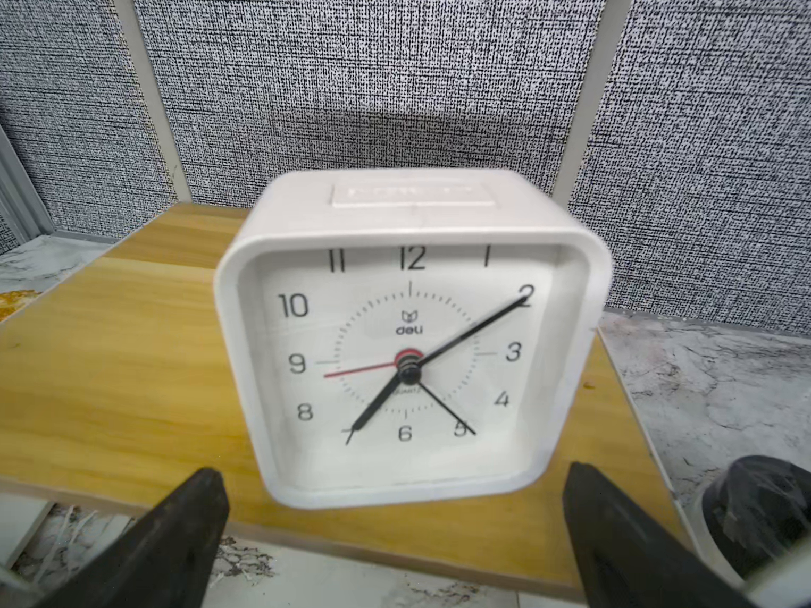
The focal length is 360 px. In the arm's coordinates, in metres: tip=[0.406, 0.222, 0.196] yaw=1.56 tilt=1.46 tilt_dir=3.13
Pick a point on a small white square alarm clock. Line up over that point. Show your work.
Small white square alarm clock: pixel (411, 337)
Spot straight below the gripper: (397, 537)
Offset right in the image ≈ 0.005 m
Offset up in the image ≈ 0.023 m
Image right, in the arm's axes = (cos(yaw), sin(yaw)) = (cos(1.56), sin(1.56)) = (0.011, 1.000)
Image up, in the arm's axes = (-sin(yaw), cos(yaw)) = (-1.000, 0.011)
Move = offset right · image right + offset up · image up = 0.005 · (0.011, 1.000) + 0.023 · (-1.000, 0.011) = (-0.023, 0.005) m
Goal = tip + move = (0.406, 0.222) + (-0.023, 0.005) = (0.383, 0.227) m
Length of the move = √((-0.023)² + 0.005²) = 0.024 m
Lined up already (within 0.02 m)? 0.024 ≥ 0.02, so no
